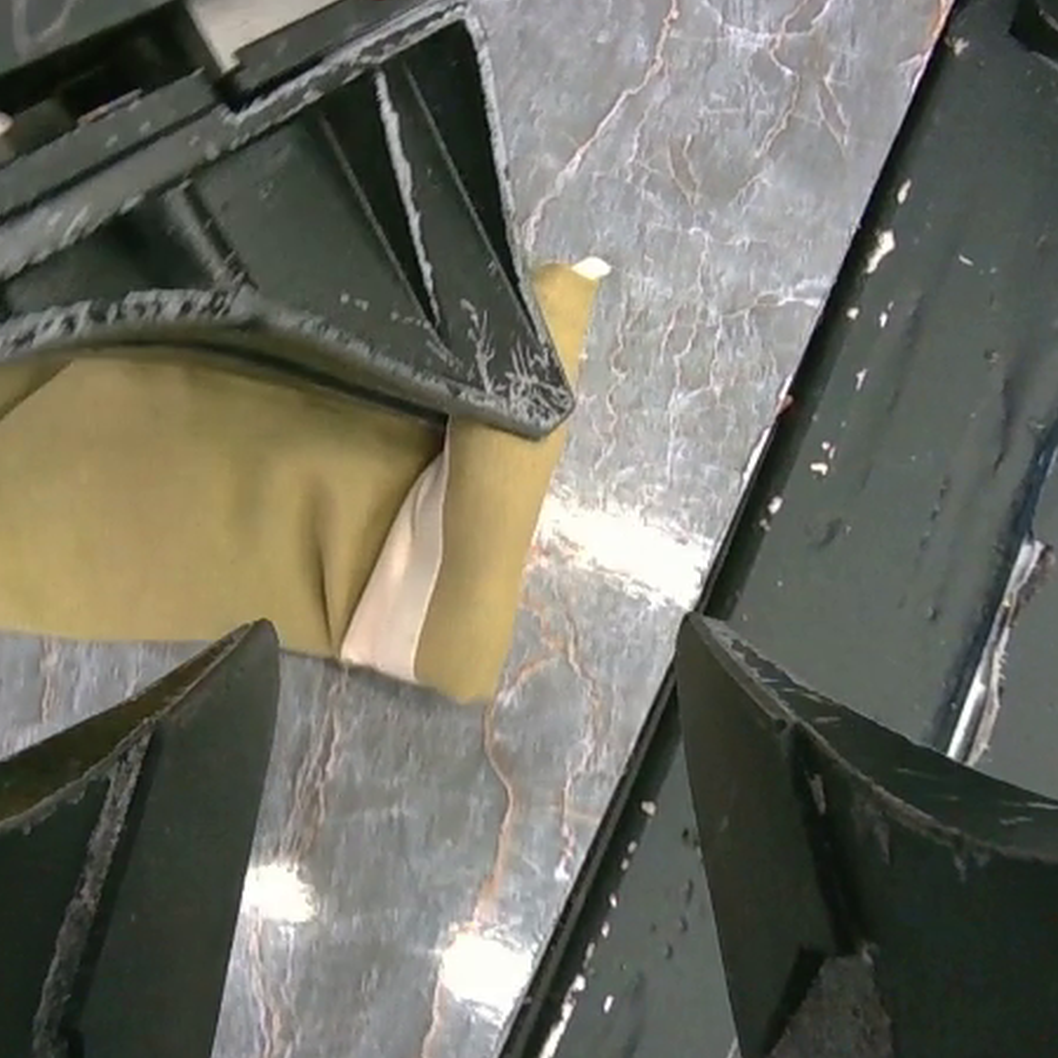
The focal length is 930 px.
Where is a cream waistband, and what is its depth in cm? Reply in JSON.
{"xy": [407, 570], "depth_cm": 19.2}
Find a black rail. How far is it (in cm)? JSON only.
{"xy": [993, 433], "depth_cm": 22.8}
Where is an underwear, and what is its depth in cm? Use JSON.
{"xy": [123, 492], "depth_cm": 19.6}
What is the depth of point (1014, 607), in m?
0.218
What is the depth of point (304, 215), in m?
0.140
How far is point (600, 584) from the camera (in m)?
0.213
